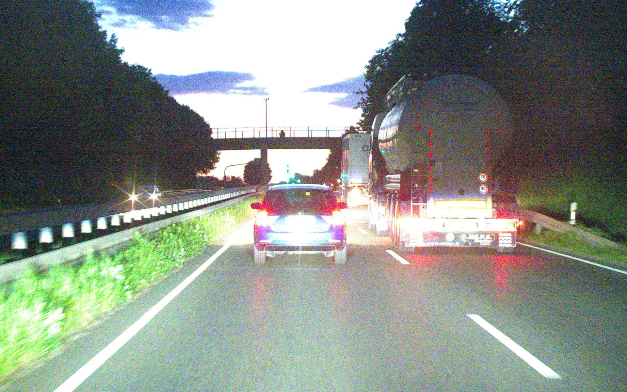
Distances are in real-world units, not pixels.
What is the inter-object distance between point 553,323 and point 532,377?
3552mm

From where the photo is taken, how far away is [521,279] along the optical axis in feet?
57.4

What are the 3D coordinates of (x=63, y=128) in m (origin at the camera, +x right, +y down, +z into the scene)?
(-15.48, -3.95, 69.75)

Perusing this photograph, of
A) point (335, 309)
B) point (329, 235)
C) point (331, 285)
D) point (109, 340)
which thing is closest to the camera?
point (109, 340)

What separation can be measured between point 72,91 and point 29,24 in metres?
5.22

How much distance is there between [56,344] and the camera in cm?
956

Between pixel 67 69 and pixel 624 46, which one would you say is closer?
pixel 624 46

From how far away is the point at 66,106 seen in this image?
65.0 meters

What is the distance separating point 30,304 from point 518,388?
4078mm

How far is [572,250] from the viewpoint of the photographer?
2472 centimetres

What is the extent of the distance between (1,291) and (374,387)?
312 cm

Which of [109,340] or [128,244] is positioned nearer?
[109,340]

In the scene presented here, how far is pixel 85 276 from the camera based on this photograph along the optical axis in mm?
12135

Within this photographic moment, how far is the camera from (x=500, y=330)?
37.4 ft

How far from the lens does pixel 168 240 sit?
2038 cm

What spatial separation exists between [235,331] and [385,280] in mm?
6031

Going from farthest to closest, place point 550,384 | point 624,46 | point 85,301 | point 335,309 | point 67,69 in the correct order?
1. point 67,69
2. point 624,46
3. point 335,309
4. point 85,301
5. point 550,384

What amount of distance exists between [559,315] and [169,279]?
21.3 ft

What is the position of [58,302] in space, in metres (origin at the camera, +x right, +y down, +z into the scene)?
(-2.41, 1.04, 10.71)

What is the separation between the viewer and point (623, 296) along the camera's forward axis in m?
15.0

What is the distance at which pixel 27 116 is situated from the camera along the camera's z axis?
189ft

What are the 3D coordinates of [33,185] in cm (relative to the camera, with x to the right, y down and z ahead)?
(-1733, -39, 6969)

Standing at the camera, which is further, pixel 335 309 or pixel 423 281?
pixel 423 281
